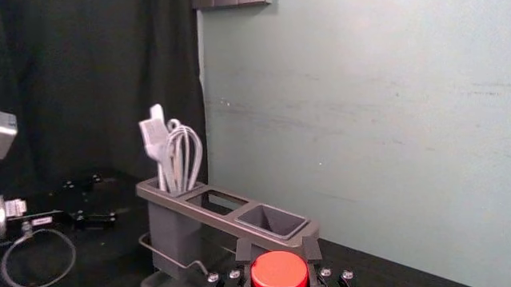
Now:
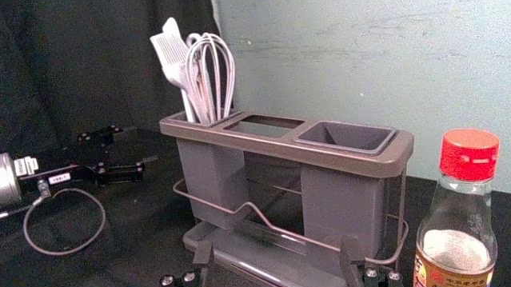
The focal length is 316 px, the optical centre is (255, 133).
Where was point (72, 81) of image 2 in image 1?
[61, 121]
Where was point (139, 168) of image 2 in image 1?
[112, 218]
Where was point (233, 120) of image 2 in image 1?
[195, 192]
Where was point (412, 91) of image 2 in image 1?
[361, 167]
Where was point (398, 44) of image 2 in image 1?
[352, 126]
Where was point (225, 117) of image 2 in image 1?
[190, 189]
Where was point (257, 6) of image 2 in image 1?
[239, 75]
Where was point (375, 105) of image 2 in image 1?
[331, 175]
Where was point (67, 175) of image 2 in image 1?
[49, 219]
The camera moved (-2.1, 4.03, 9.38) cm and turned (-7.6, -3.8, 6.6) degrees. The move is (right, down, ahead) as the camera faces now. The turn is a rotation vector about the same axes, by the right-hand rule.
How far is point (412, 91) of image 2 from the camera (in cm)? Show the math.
In image 1: (361, 167)
Lens distortion: small
Corrected for the turn = (361, 167) rotated by (7.6, 3.8, -6.6) degrees = (385, 111)
Shift in x = 385 - 412 = -27 px
Pixels from centre = 385 - 255 = 130 px
Depth = (focal length * move right - pixels from centre * move ahead) / shift = (316 * (-2.1) - 130 * 9.38) / (-27) = (-663.6 - 1219.4) / (-27) = -1883 / (-27) = 69.7 cm
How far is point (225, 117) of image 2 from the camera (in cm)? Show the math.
In image 1: (190, 189)
Lens distortion: small
Corrected for the turn = (190, 189) rotated by (7.6, 3.8, -6.6) degrees = (217, 152)
Shift in y = 152 - 117 = 35 px
Pixels from centre = 152 - 133 = 19 px
Depth = (focal length * move down - pixels from centre * move ahead) / shift = (316 * 4.03 - 19 * 9.38) / 35 = (1273.48 - 178.22) / 35 = 1095.26 / 35 = 31.3 cm
